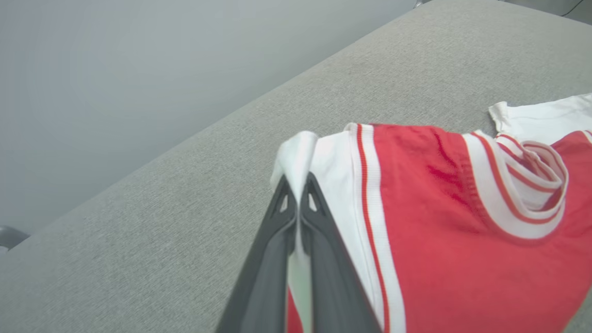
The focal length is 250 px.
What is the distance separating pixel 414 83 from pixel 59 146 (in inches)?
23.91

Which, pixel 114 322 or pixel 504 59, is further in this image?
pixel 504 59

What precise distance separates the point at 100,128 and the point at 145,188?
0.269 m

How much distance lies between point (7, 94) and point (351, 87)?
52.1 centimetres

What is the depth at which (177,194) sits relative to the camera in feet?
0.920

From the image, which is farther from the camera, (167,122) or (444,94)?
(167,122)

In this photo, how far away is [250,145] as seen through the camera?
309 millimetres

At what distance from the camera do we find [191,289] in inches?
8.34

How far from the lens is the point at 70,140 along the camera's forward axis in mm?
445

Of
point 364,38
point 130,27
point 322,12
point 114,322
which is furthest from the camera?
point 322,12

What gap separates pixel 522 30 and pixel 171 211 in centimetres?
57.6

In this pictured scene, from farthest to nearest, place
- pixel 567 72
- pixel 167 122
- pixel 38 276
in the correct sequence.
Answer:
pixel 167 122 → pixel 567 72 → pixel 38 276

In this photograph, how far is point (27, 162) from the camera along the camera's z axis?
421 millimetres

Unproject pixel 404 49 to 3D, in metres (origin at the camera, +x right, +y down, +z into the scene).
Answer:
(0.171, -0.184, 0.395)

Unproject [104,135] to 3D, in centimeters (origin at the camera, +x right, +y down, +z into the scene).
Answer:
(-37.5, -6.1, 47.5)

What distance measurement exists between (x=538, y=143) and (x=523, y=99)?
0.098m

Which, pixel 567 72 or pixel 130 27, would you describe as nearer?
pixel 567 72

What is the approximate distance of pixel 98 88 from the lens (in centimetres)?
42.0

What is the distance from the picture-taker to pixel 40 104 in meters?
0.384

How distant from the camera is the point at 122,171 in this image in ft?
1.771

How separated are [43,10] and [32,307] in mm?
384

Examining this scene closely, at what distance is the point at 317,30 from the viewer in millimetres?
613

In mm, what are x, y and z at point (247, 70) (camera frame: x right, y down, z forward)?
(-111, -220, 569)
